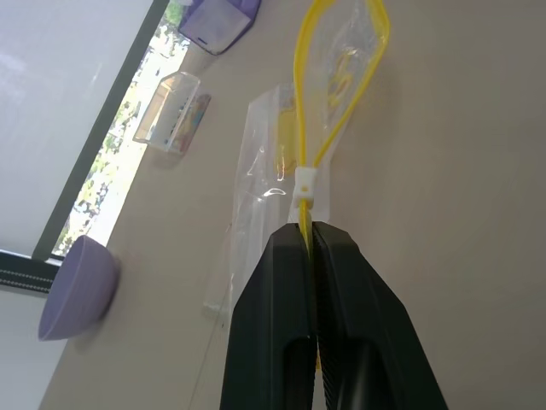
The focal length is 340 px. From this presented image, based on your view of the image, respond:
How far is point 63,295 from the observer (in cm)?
42.8

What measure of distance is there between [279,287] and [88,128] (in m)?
0.790

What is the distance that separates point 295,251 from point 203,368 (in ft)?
0.587

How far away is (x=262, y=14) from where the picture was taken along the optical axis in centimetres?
41.3

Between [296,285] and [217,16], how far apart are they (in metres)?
0.451

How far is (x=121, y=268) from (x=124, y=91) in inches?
20.78

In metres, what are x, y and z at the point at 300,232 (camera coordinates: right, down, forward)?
(0.007, 0.007, 0.087)

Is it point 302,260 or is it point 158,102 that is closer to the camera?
point 302,260

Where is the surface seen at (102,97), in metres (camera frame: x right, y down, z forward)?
(-0.375, -0.241, 0.733)

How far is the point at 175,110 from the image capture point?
42.4 centimetres

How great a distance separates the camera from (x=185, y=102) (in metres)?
0.421

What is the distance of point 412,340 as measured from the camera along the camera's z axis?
6.2 centimetres

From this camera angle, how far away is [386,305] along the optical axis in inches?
2.58

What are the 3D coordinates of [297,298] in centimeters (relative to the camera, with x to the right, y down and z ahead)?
(0.5, 1.8, 6.6)

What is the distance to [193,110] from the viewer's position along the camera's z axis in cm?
41.0

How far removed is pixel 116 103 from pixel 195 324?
0.704 meters

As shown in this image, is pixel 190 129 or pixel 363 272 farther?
pixel 190 129

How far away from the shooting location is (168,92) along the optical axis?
1.379ft

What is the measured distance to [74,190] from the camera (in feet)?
2.402

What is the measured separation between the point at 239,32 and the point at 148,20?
49.7 cm

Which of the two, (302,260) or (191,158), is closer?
(302,260)
